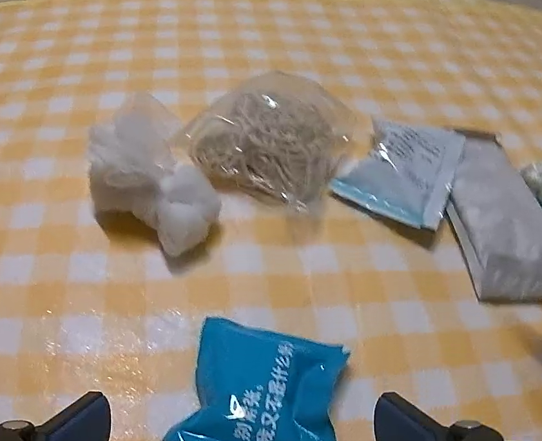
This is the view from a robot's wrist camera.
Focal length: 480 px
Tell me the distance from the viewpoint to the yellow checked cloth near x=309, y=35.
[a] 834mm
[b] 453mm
[b] 453mm
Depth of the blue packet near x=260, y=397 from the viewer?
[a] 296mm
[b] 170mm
[b] 170mm
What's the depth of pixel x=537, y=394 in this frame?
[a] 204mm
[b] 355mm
[a] 204mm
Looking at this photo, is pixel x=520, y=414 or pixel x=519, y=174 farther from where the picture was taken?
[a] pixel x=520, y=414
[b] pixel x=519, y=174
[b] pixel x=519, y=174
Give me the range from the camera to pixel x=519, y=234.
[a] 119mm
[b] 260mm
[b] 260mm
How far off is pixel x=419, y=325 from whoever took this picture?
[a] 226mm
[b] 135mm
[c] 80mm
[a] 226mm
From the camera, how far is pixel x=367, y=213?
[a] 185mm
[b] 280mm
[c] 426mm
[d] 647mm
[b] 280mm
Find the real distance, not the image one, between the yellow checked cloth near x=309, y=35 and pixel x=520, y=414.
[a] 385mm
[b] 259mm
[a] 385mm
